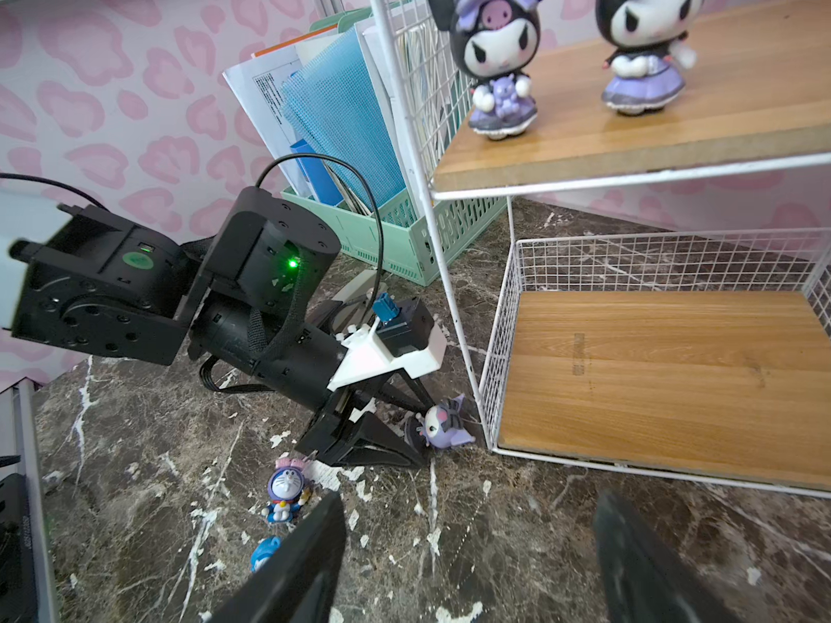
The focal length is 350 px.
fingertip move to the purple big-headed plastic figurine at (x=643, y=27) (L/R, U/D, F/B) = 2.4 inches right, 4.6 inches up, 3.6 inches forward
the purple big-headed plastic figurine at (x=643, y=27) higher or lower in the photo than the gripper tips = higher
